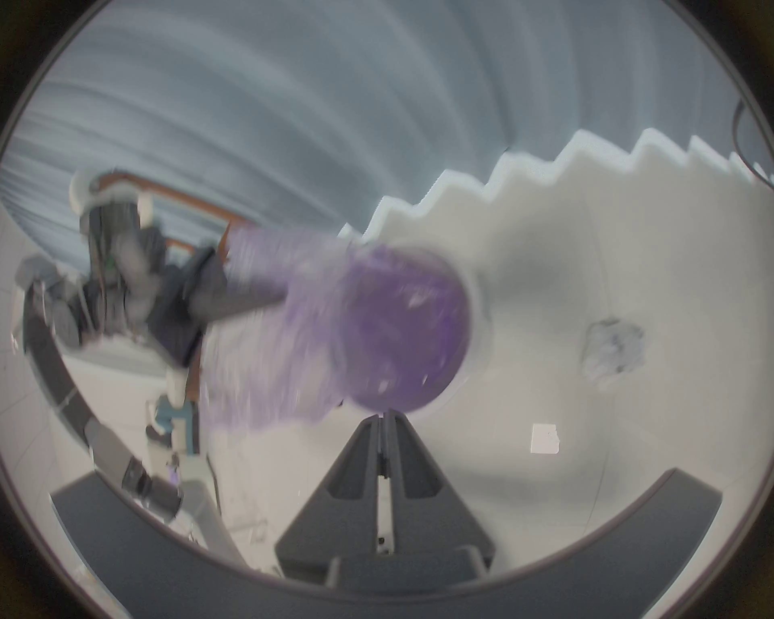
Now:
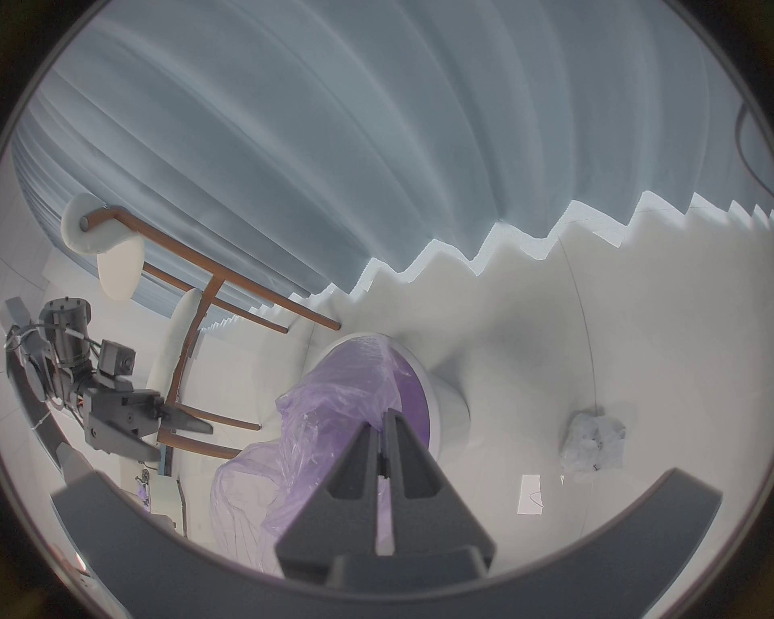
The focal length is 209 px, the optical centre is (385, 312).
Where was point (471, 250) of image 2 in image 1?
[484, 174]
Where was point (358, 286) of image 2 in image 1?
[370, 228]
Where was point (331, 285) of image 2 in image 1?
[346, 227]
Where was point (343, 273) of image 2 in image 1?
[355, 214]
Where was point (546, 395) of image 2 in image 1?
[564, 308]
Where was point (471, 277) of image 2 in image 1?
[483, 205]
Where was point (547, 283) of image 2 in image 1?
[558, 207]
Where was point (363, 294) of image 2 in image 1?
[376, 235]
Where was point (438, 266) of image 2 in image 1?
[450, 198]
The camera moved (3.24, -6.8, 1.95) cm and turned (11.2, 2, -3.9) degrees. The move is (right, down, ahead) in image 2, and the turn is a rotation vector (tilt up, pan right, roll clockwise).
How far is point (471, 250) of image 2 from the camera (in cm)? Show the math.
In image 1: (484, 174)
Lens distortion: too large to triangulate
Depth by eye ≈ 44.8 cm
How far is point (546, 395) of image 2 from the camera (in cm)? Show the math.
In image 1: (564, 308)
Lens distortion: too large to triangulate
Depth by eye ≈ 29.7 cm
